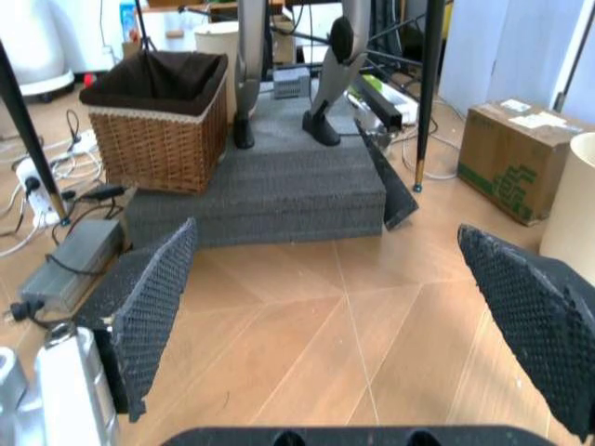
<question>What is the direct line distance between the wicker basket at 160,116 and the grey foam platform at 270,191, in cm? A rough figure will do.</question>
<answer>33 cm</answer>
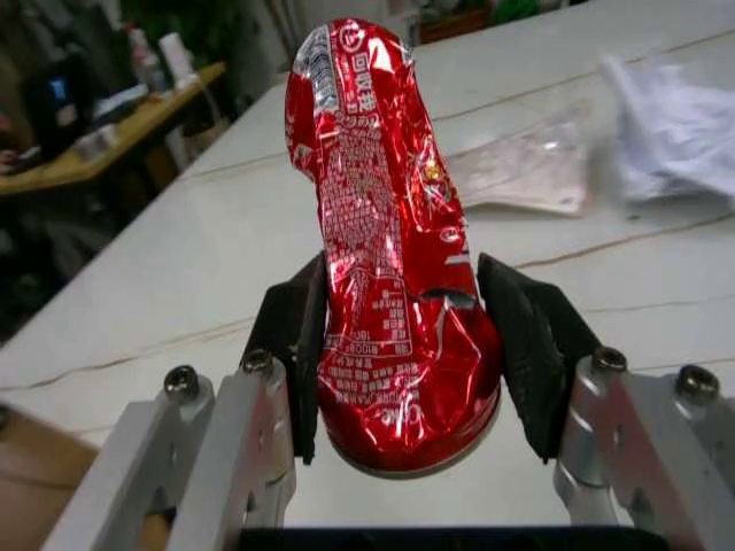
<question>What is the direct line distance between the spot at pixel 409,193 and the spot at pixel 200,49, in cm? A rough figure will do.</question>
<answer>280 cm</answer>
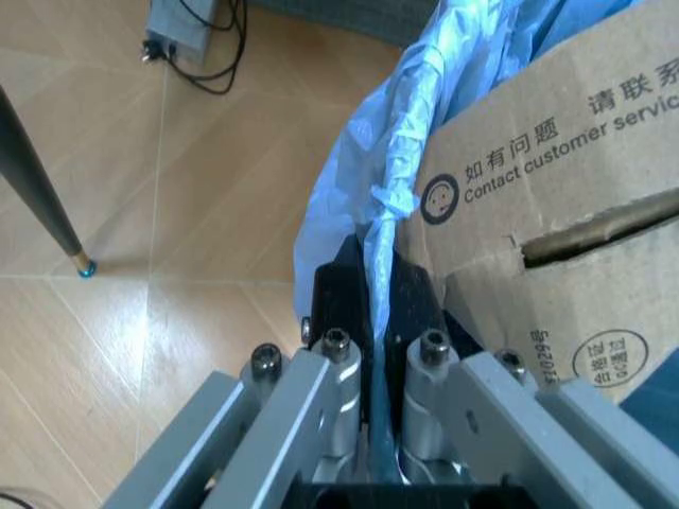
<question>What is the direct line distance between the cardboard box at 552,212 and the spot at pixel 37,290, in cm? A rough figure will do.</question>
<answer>92 cm</answer>
